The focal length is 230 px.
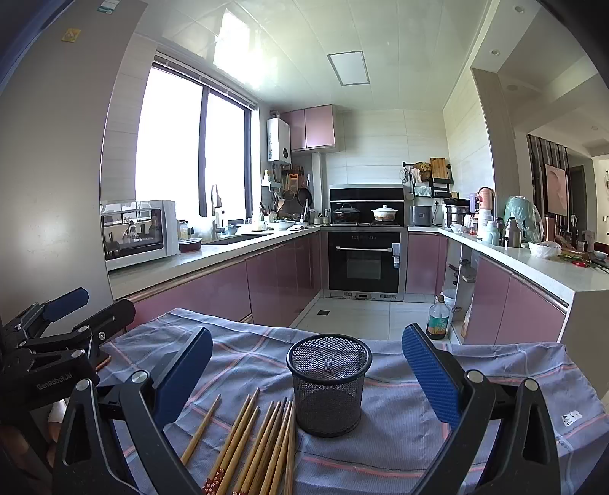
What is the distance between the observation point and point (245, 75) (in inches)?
63.18

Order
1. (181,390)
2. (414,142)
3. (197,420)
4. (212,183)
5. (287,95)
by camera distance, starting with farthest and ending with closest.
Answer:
(414,142)
(287,95)
(212,183)
(197,420)
(181,390)

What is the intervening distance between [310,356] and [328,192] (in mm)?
2830

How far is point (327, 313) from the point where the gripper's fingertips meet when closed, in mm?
2152

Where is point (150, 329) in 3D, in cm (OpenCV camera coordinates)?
(-35.5, 15.1, 43.5)

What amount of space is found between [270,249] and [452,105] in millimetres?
2470

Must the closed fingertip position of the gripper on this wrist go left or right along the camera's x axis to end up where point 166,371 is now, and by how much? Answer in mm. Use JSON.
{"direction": "left", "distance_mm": 55}

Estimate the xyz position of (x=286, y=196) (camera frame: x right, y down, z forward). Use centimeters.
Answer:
(-23.4, -81.6, 276.7)

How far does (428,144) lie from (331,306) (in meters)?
2.30

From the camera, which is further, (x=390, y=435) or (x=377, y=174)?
(x=377, y=174)

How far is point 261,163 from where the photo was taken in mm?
2359

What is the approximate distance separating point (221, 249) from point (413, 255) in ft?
6.11

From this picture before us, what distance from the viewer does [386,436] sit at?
203 millimetres

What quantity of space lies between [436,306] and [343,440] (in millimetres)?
1663

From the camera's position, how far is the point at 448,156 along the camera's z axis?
90.05 inches

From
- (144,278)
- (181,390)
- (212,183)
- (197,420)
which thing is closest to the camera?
(181,390)

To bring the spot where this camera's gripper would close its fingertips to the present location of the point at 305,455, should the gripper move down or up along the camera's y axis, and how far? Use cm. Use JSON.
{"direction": "down", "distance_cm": 16.9}

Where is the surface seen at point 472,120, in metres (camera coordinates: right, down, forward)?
(1.452, -1.249, 1.351)

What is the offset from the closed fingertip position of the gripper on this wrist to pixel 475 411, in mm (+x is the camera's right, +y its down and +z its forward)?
(52, 9, -82)

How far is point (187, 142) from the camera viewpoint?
150.2 centimetres

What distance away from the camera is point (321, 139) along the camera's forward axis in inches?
99.53

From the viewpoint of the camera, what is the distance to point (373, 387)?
29.0 centimetres

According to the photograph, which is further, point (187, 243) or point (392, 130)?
point (392, 130)

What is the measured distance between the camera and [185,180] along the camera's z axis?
1.56m

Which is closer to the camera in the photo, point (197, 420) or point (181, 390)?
point (181, 390)

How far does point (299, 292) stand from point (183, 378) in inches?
76.70

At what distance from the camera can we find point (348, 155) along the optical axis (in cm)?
272.2
